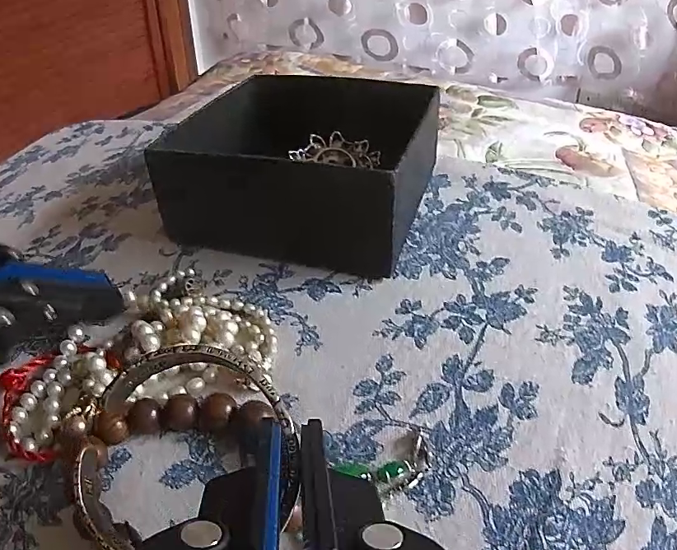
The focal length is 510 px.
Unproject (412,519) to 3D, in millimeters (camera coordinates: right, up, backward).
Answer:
(25, -77, -147)

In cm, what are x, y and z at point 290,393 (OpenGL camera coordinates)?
(-1.8, -4.5, -18.9)

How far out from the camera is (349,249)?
0.764 feet

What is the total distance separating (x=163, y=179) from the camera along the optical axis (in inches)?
9.52

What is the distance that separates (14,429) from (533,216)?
0.285 metres

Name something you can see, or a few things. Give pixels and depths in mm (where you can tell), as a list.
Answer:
- bed (623, 413): 174 mm
- floral pillow (540, 125): 1119 mm
- bronze bangle (210, 379)

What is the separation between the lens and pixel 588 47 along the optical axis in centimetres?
170.4

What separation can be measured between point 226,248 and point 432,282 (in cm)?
10.6

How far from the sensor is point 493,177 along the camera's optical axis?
31.6 centimetres

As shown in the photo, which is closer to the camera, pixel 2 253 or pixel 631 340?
pixel 2 253

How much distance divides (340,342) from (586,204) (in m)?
0.193

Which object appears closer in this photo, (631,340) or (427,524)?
(427,524)

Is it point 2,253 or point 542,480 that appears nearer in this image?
point 542,480

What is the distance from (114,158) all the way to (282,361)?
261 mm

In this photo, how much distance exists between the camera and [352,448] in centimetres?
16.9

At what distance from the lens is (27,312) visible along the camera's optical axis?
15.2cm

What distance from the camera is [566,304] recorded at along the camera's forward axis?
22.4cm

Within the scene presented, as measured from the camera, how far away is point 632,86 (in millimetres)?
1703
